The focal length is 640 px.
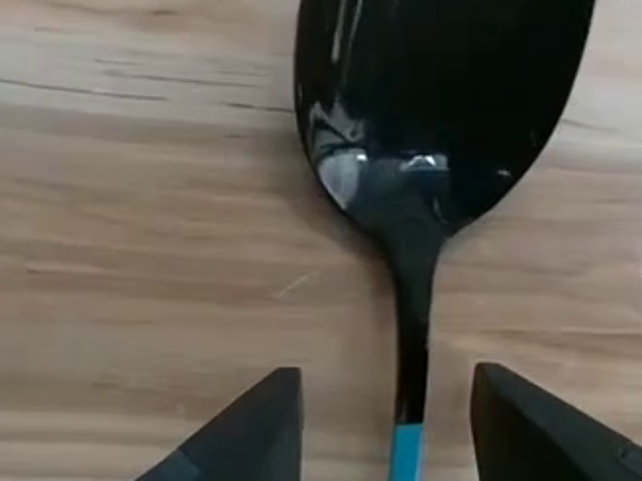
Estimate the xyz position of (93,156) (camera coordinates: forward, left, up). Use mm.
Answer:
(94, 33, 12)

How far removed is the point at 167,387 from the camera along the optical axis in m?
0.10

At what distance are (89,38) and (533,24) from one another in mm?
64

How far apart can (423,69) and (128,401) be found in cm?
6.8

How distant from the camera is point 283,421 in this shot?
82mm

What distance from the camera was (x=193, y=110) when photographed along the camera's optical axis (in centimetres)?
9.4

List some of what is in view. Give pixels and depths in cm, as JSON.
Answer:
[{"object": "black bowl", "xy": [446, 46], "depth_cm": 9.5}]

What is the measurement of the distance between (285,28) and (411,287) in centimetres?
4.4

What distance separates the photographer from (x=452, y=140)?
0.321 ft

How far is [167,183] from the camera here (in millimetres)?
95

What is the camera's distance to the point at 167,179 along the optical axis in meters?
0.10

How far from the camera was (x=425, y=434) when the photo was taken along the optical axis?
109 millimetres

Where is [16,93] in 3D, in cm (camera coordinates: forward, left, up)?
(9.1, 4.3, 2.1)

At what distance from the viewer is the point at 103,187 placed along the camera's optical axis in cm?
9.4

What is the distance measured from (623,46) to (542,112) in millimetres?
18
